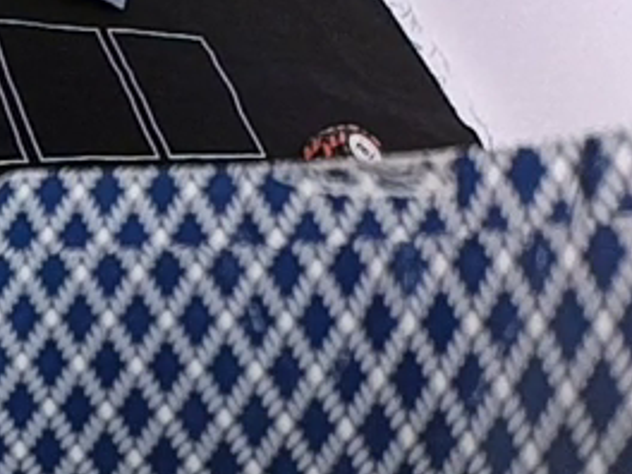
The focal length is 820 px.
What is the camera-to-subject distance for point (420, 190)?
0.143ft

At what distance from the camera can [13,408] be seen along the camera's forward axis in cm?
4.5

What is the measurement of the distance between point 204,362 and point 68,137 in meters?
0.364

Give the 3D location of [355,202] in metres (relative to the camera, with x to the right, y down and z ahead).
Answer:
(0.002, -0.002, 0.044)

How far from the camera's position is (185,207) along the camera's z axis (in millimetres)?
46

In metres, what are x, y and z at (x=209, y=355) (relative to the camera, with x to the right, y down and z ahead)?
(-0.006, 0.007, 0.045)

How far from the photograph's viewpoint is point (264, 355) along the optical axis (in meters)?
0.045

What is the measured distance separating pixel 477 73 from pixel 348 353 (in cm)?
69.5

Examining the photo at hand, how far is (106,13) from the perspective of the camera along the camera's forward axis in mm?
462

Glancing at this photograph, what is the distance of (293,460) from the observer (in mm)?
45

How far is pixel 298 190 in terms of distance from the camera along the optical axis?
0.148ft

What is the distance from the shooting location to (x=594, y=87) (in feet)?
2.071

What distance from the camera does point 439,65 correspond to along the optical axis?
27.83 inches

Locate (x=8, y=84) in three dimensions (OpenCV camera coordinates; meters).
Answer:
(-0.150, -0.078, 0.381)
